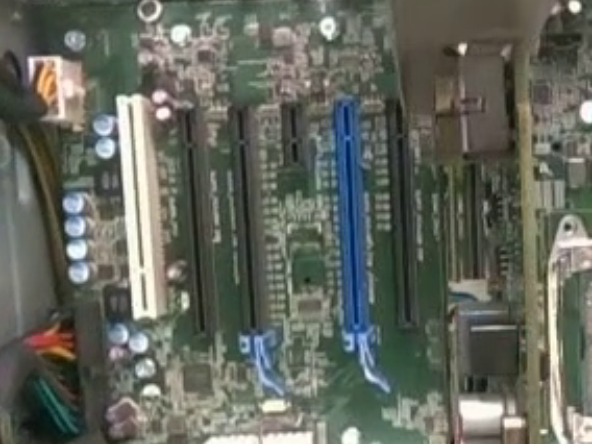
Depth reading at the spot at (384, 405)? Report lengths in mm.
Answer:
330 millimetres.
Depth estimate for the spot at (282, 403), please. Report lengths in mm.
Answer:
334 millimetres.
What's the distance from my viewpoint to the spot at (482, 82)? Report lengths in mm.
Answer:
120 millimetres.
